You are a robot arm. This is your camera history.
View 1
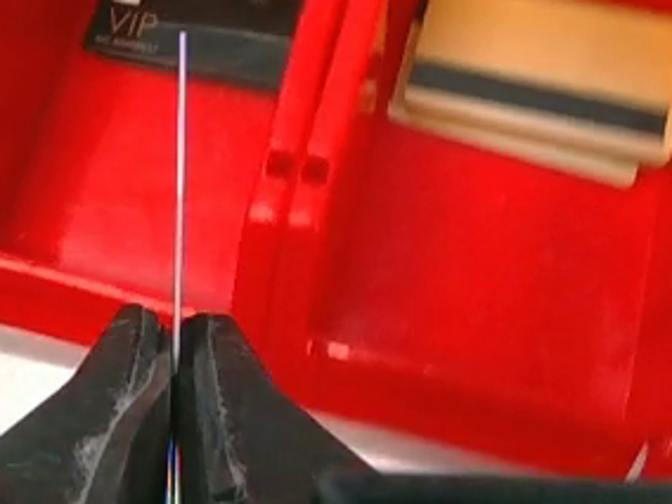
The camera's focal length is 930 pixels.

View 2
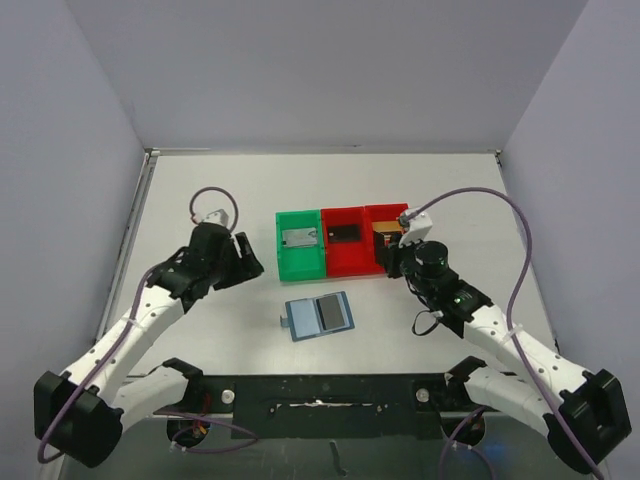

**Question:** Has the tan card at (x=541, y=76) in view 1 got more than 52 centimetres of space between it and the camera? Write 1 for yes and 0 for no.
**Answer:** 0

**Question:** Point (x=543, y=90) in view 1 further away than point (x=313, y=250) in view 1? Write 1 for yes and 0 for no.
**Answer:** 1

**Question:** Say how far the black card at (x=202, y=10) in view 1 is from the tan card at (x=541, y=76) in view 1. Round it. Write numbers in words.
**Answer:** twelve centimetres

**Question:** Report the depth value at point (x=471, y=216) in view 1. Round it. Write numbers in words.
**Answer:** thirty-two centimetres

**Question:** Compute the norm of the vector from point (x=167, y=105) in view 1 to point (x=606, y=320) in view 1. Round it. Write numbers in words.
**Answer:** seventeen centimetres

